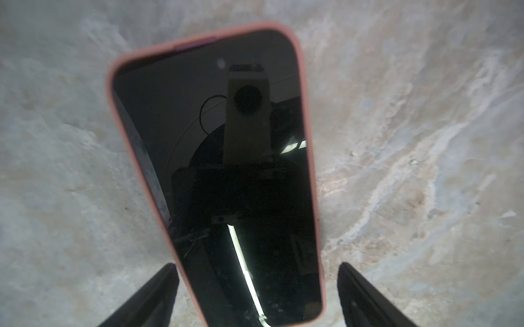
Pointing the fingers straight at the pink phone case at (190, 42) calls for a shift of 2.6 cm left and 9.7 cm up.
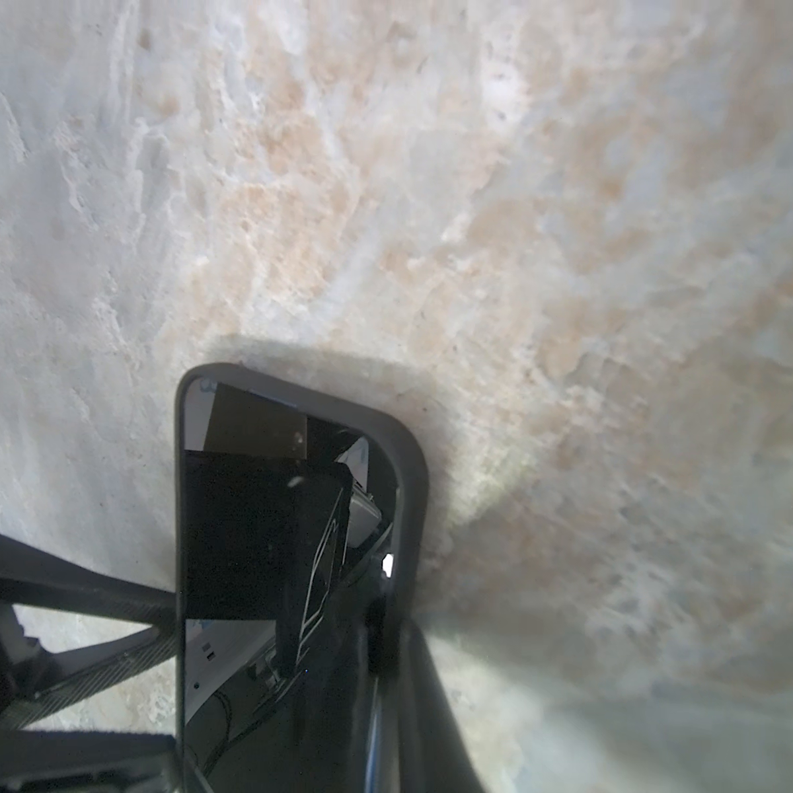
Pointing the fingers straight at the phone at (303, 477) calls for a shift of 1.7 cm left and 2.6 cm up.
